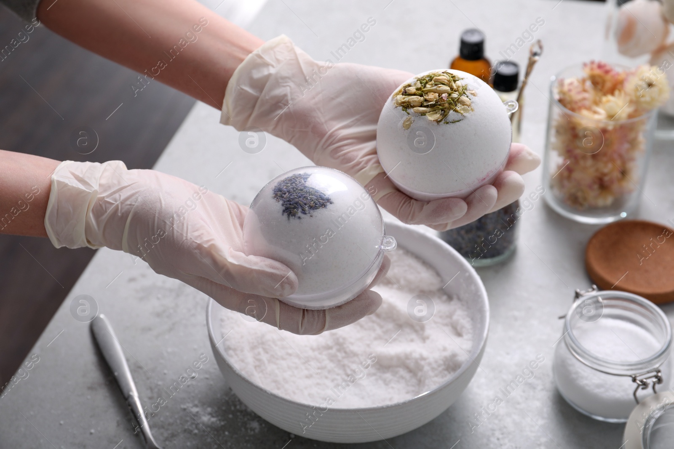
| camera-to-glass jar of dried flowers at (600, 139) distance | 67.3cm |
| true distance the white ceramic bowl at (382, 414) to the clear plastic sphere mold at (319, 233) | 11.4cm |
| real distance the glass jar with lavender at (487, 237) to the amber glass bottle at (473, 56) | 14.5cm |
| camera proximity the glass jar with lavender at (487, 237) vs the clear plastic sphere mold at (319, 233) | the clear plastic sphere mold |
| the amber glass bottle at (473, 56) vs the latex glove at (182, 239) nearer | the latex glove |
